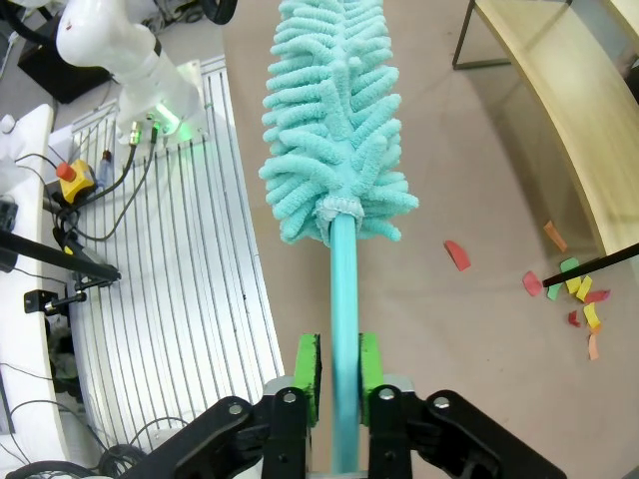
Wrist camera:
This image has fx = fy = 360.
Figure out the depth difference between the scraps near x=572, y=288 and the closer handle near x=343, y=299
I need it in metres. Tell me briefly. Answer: About 0.309 m further away.
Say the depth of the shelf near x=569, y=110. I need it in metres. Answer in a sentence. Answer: That's 0.346 m.
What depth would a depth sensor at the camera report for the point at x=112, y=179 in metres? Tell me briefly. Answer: About 0.728 m from the camera.
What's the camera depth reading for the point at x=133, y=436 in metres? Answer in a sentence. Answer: It's 0.606 m away.
